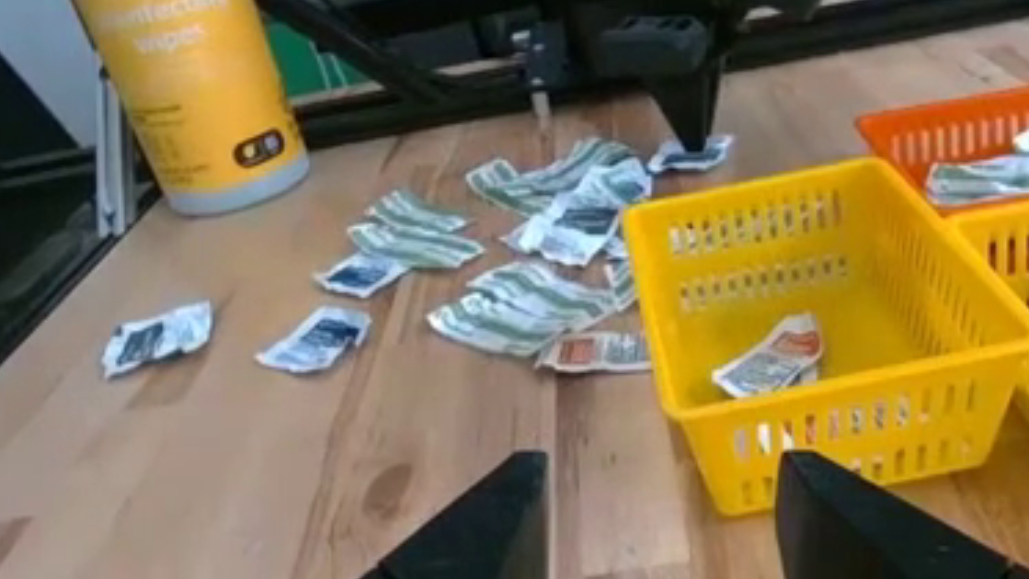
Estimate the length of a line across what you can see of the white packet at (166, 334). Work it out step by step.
Real span ≈ 5.9 cm
Endpoints: (104, 354), (211, 320)
Apparent span = √((211 - 104)² + (354 - 320)²) = 112 px
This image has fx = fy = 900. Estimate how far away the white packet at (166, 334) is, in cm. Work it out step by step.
Depth = focal length · real span / apparent span = 900 · 5.9 / 112 = 47.4 cm
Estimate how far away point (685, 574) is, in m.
0.280
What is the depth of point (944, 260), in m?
0.312
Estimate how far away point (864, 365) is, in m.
0.349
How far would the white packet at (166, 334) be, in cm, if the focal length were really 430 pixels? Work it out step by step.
Depth = focal length · real span / apparent span = 430 · 5.9 / 112 = 22.7 cm
